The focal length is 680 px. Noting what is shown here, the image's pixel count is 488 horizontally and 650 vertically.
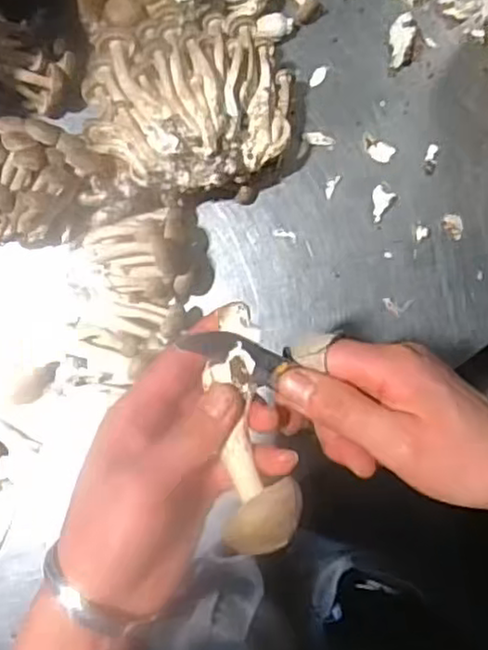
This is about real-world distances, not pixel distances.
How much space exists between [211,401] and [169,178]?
0.280m

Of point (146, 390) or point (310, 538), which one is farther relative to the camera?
point (310, 538)

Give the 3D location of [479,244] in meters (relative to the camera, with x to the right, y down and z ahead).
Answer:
(0.214, -0.074, 0.632)

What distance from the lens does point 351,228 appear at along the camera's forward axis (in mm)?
628

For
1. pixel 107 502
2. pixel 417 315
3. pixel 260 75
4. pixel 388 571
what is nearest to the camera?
pixel 107 502

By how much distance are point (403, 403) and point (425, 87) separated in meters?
0.432

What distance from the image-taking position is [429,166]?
635 mm

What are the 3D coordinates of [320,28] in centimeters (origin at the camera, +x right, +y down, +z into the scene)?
(7.3, -28.4, 64.2)

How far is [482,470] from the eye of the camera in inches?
11.79

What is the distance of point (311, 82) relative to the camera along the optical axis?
63.6cm

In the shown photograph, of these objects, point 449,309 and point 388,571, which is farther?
point 449,309

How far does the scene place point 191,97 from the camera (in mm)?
517

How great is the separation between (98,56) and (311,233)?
24.3 centimetres

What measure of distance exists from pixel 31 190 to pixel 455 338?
1.277 feet

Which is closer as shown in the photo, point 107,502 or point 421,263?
point 107,502

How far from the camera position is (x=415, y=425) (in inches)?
12.13

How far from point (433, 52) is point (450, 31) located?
0.025 meters

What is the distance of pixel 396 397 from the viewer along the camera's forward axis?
12.36 inches

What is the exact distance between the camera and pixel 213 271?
620 millimetres

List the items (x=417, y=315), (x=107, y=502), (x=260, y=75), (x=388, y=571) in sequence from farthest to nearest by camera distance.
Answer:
(x=417, y=315) → (x=260, y=75) → (x=388, y=571) → (x=107, y=502)

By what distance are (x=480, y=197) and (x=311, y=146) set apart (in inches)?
6.41

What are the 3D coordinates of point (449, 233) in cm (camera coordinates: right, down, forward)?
(18.7, -8.5, 63.1)

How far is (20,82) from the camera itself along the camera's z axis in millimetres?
587
